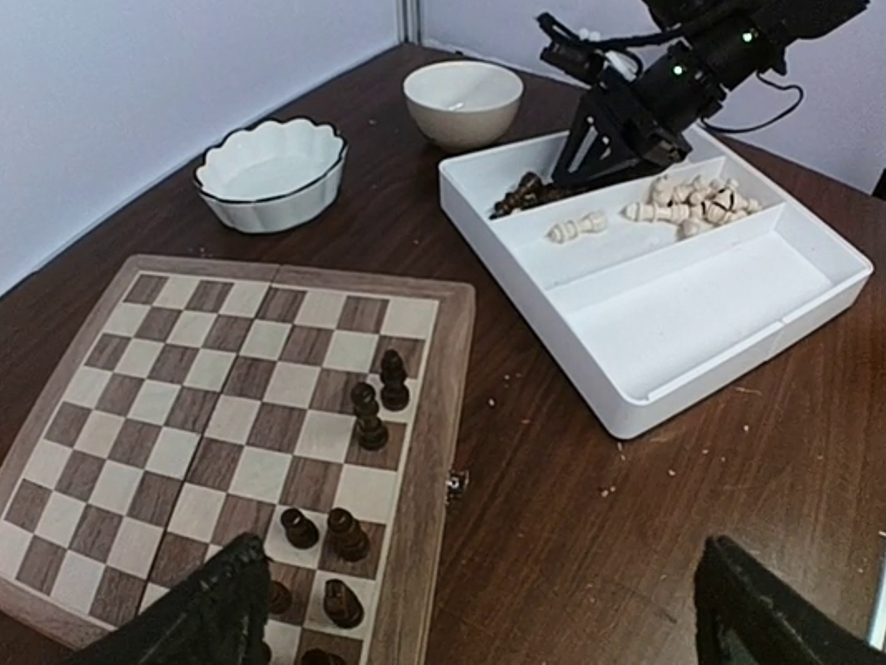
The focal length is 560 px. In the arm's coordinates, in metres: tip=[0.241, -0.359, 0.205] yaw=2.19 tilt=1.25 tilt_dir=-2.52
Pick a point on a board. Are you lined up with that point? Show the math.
Board: pixel (191, 416)
Spot straight below the gripper: below the picture
Error right in the picture ≈ -0.175 m
Error up in the picture ≈ 0.131 m
Picture right, in the arm's axes = (cos(yaw), sin(yaw)) = (cos(2.19), sin(2.19)) = (-0.580, 0.814)
Picture up, in the arm's axes = (-sin(yaw), cos(yaw)) = (-0.814, -0.580)
Move = error right × picture right + error up × picture up = -0.175 × (-0.580, 0.814) + 0.131 × (-0.814, -0.580) = (-0.005, -0.218) m
Goal = tip + move = (0.241, -0.359) + (-0.005, -0.218) = (0.236, -0.577) m
Length of the move = √((-0.005)² + (-0.218)²) = 0.218 m
Lined up (within 0.02 m)? 0.218 ≥ 0.02, so no
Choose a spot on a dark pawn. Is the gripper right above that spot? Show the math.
Dark pawn: pixel (343, 607)
Spot straight below the gripper: below the picture
Error right in the picture ≈ -0.060 m
Error up in the picture ≈ 0.024 m
Picture right, in the arm's axes = (cos(yaw), sin(yaw)) = (cos(2.19), sin(2.19)) = (-0.580, 0.814)
Picture up, in the arm's axes = (-sin(yaw), cos(yaw)) = (-0.814, -0.580)
Move = error right × picture right + error up × picture up = -0.060 × (-0.580, 0.814) + 0.024 × (-0.814, -0.580) = (0.015, -0.063) m
Goal = tip + move = (0.241, -0.359) + (0.015, -0.063) = (0.256, -0.422) m
Length of the move = √(0.015² + (-0.063)²) = 0.065 m
Lined up (within 0.02 m)? 0.065 ≥ 0.02, so no
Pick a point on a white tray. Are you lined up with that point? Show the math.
White tray: pixel (654, 320)
Spot straight below the gripper: below the picture
Error right in the picture ≈ 0.122 m
Error up in the picture ≈ 0.236 m
Picture right, in the arm's axes = (cos(yaw), sin(yaw)) = (cos(2.19), sin(2.19)) = (-0.580, 0.814)
Picture up, in the arm's axes = (-sin(yaw), cos(yaw)) = (-0.814, -0.580)
Move = error right × picture right + error up × picture up = 0.122 × (-0.580, 0.814) + 0.236 × (-0.814, -0.580) = (-0.263, -0.038) m
Goal = tip + move = (0.241, -0.359) + (-0.263, -0.038) = (-0.022, -0.397) m
Length of the move = √((-0.263)² + (-0.038)²) = 0.266 m
Lined up (within 0.02 m)? 0.266 ≥ 0.02, so no
